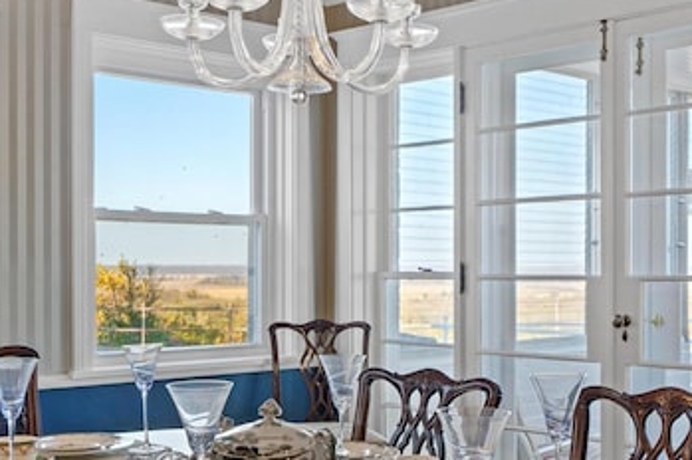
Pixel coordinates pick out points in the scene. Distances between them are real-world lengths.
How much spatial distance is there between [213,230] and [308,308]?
577mm

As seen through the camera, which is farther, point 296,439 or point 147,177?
point 147,177

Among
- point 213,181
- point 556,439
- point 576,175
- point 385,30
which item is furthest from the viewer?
point 213,181

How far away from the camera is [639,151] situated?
3.72 meters

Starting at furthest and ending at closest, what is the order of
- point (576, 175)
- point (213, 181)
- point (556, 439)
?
point (213, 181), point (576, 175), point (556, 439)

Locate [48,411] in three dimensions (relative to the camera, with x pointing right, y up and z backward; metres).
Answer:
(-1.11, -0.68, -4.01)

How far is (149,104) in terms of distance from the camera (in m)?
4.46

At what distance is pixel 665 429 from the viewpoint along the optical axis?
2.11m

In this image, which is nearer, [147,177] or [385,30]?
[385,30]

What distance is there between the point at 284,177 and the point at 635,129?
1.71m

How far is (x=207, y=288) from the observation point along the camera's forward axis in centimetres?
461

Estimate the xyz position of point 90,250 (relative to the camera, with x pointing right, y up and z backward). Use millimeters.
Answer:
(-995, -83, -4178)

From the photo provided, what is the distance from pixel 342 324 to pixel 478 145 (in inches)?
39.5

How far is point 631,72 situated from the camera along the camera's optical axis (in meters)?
3.74

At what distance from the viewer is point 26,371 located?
218cm

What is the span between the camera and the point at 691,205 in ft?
11.7

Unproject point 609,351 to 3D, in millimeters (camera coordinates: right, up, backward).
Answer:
(969, -448, -3765)

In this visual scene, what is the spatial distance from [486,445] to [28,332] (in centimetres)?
275

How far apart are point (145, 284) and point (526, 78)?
1.78 meters

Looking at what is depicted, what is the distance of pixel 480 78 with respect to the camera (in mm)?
4278

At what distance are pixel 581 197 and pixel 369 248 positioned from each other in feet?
4.01

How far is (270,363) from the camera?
468cm
